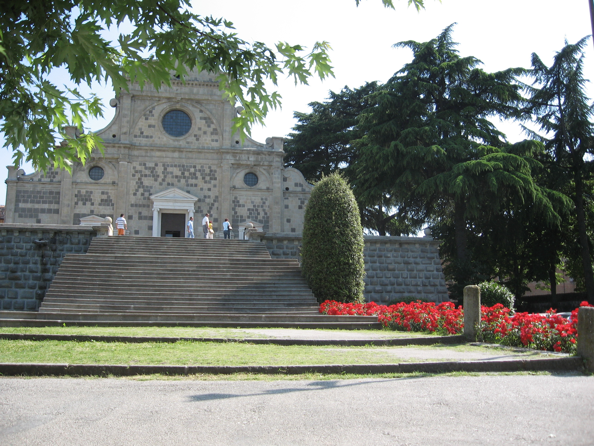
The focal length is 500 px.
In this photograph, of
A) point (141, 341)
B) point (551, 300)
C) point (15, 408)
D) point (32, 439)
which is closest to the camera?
point (32, 439)

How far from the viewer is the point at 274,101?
237 inches

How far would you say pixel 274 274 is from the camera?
55.3ft

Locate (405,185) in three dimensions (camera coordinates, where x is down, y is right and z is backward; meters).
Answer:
(-1.80, 5.27, -24.23)

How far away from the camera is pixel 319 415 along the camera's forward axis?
442cm

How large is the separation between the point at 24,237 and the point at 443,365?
53.3 feet

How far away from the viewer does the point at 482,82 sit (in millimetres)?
24328

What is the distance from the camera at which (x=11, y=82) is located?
5273 millimetres

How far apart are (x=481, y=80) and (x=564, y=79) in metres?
4.53

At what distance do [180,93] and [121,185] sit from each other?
6215 mm

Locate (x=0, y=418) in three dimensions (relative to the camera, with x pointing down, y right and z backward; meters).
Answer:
(1.69, -2.56, -4.31)

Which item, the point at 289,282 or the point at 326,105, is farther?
the point at 326,105

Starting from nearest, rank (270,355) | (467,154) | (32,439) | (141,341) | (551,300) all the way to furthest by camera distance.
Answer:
(32,439) → (270,355) → (141,341) → (467,154) → (551,300)

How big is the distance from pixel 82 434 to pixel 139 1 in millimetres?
3958

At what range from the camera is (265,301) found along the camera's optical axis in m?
14.9

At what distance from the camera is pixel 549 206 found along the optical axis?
21.6 metres

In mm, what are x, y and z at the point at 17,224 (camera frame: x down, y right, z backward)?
(37, -10123, -18062)

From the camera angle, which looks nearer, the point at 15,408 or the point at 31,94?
the point at 15,408

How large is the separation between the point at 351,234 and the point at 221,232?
1166 cm

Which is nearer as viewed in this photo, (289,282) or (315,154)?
(289,282)

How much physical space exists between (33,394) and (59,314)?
6.99 m

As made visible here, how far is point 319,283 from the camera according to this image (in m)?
15.6

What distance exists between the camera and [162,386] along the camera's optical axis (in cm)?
548
